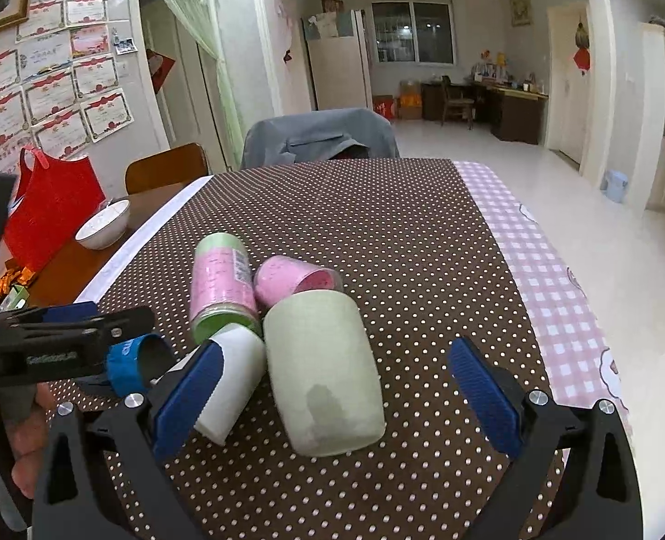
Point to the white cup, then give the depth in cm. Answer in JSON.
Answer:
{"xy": [231, 382], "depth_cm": 18.5}

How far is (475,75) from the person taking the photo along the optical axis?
326.5 cm

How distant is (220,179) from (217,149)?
178.0cm

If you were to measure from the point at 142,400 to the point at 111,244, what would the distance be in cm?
62.4

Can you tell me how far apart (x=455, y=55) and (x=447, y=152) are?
8.110ft

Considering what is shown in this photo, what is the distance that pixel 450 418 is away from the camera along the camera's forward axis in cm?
18.1

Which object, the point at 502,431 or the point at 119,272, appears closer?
the point at 502,431

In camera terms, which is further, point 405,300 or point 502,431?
point 405,300

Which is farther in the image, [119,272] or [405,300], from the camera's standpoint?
[119,272]

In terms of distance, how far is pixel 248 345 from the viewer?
0.21m

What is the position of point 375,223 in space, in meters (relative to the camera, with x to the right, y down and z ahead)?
(0.061, -0.065, 0.396)

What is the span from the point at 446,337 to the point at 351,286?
11.6cm

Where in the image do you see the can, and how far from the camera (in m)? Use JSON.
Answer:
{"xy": [222, 279], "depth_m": 0.251}

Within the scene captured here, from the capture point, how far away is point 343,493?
0.498ft

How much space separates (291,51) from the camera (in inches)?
86.59

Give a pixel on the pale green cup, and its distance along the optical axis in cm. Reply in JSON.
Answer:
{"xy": [323, 376], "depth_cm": 16.1}

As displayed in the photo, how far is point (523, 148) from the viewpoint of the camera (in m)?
2.63

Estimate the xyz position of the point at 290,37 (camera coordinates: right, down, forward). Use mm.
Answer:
(-434, -2331, 2126)

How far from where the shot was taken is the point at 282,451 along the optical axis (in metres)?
0.18

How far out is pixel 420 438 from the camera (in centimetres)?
17.5
